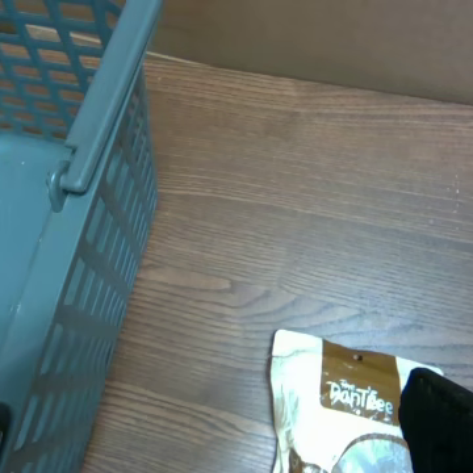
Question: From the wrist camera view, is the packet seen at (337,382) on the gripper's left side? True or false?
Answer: false

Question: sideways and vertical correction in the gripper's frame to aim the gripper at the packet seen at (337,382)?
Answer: right 12.6 cm, then down 20.3 cm

